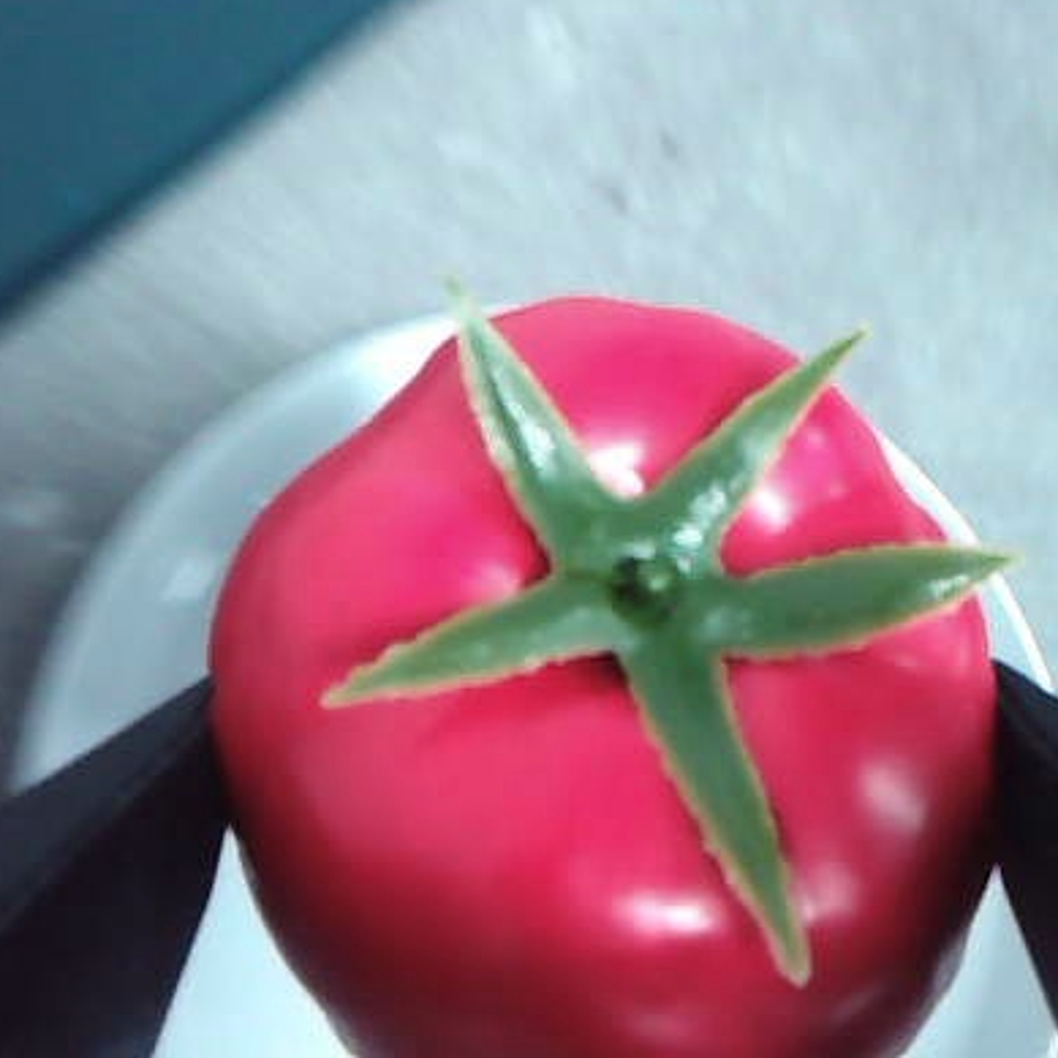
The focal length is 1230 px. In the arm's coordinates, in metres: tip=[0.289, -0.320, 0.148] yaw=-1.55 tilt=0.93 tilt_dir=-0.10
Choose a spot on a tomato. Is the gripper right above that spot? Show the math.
Tomato: at (605, 760)
Where the gripper would land: (620, 703)
Offset right in the picture ≈ -0.004 m
Offset up in the picture ≈ -0.010 m
Picture right, in the arm's axes = (cos(yaw), sin(yaw)) = (cos(-1.55), sin(-1.55)) = (0.021, -1.000)
Picture up, in the arm's axes = (-sin(yaw), cos(yaw)) = (1.000, 0.021)
Move = offset right * picture right + offset up * picture up = -0.004 * (0.021, -1.000) + (-0.010) * (1.000, 0.021) = (-0.010, 0.004) m
Goal = tip + move = (0.289, -0.320) + (-0.010, 0.004) = (0.279, -0.316) m
Distance to move = sqrt((-0.010)^2 + 0.004^2) = 0.011 m
Lined up (within 0.02 m)? 0.011 < 0.02, so yes
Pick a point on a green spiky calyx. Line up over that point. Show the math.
Green spiky calyx: at (659, 569)
Where the gripper would land: (620, 703)
Offset right in the picture ≈ 0.000 m
Offset up in the picture ≈ 0.007 m
Picture right, in the arm's axes = (cos(yaw), sin(yaw)) = (cos(-1.55), sin(-1.55)) = (0.021, -1.000)
Picture up, in the arm's axes = (-sin(yaw), cos(yaw)) = (1.000, 0.021)
Move = offset right * picture right + offset up * picture up = 0.000 * (0.021, -1.000) + 0.007 * (1.000, 0.021) = (0.007, 0.000) m
Goal = tip + move = (0.289, -0.320) + (0.007, 0.000) = (0.296, -0.320) m
Distance to move = sqrt(0.007^2 + 0.000^2) = 0.007 m
Lined up before moving (within 0.02 m)? 0.007 < 0.02, so yes
